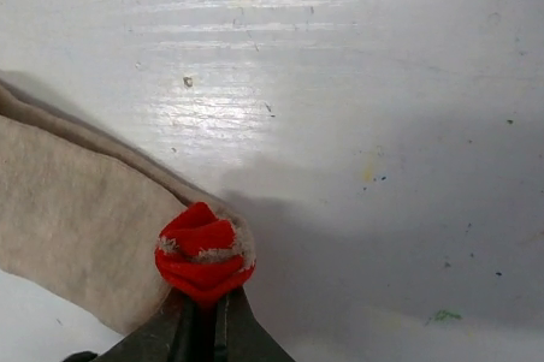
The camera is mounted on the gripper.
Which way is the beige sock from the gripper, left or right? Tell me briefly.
From the hand's current position, the beige sock is to the left.

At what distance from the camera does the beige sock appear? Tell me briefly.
The beige sock lies at roughly 171 millimetres from the camera.

